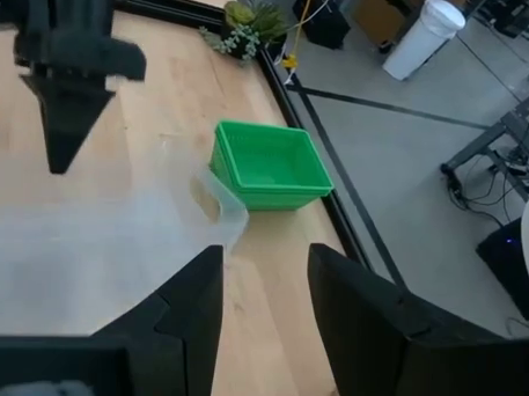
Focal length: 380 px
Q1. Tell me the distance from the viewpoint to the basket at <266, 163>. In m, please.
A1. 0.569 m

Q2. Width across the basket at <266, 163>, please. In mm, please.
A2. 162 mm

